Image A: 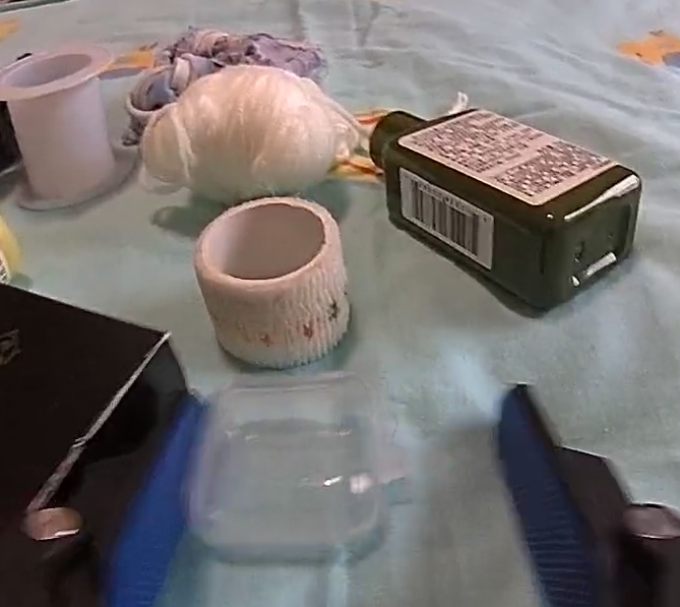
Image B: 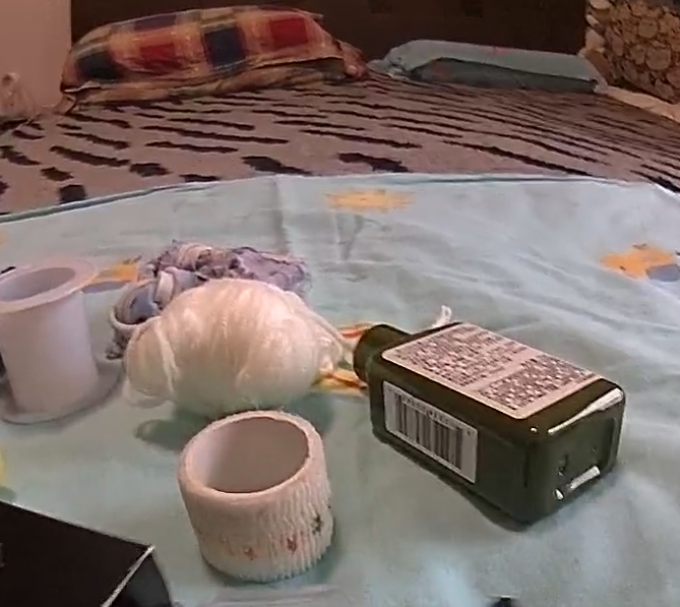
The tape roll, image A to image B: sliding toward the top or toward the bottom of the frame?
toward the bottom

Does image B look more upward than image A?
yes

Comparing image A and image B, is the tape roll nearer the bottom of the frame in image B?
yes

